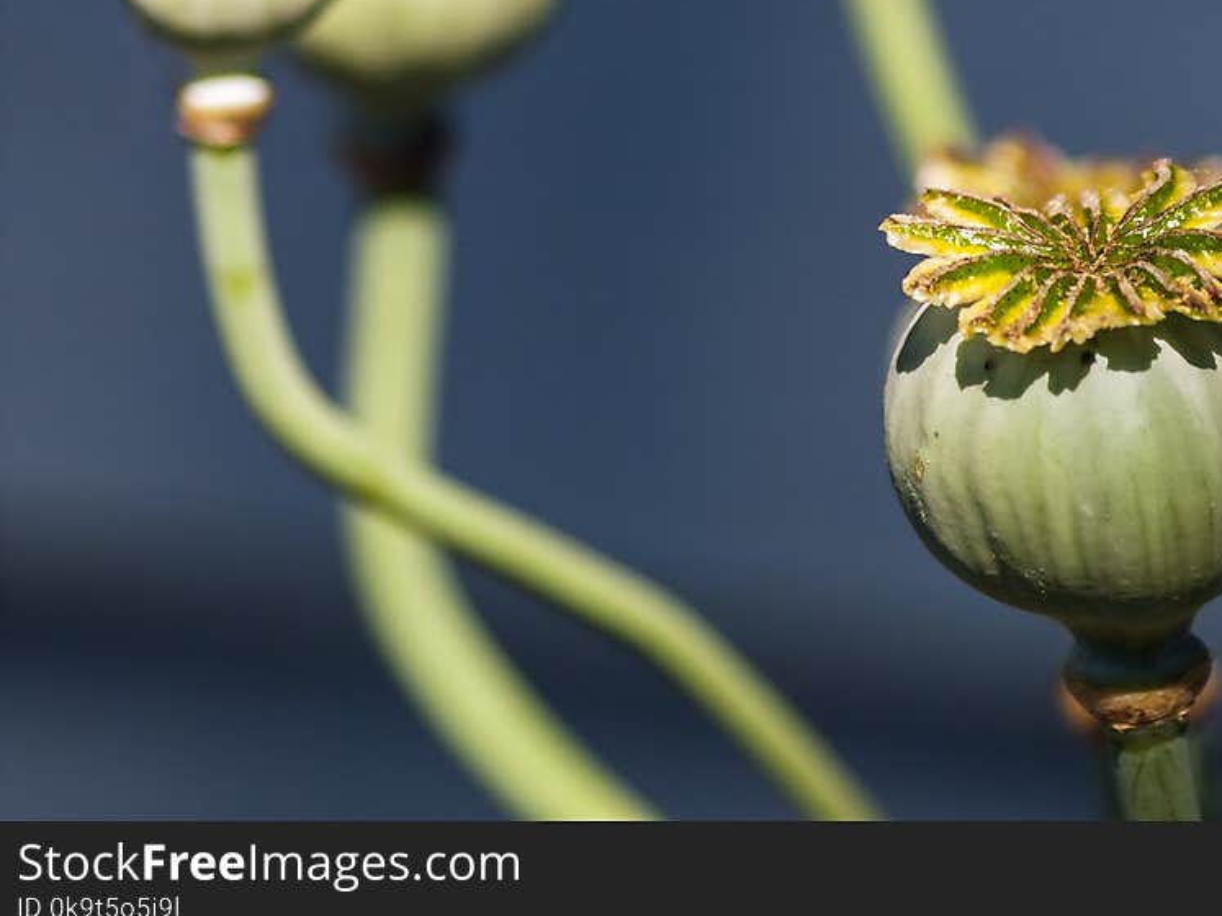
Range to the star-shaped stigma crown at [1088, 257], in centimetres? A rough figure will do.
Roughly 40 centimetres from the viewpoint.

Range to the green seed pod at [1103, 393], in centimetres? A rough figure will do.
Roughly 39 centimetres from the viewpoint.

